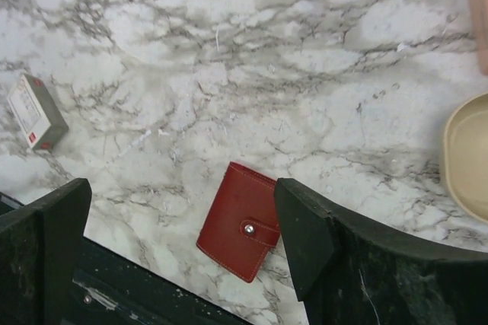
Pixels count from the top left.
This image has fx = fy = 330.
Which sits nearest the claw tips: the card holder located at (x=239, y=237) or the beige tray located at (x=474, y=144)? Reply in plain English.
The closer one is the card holder.
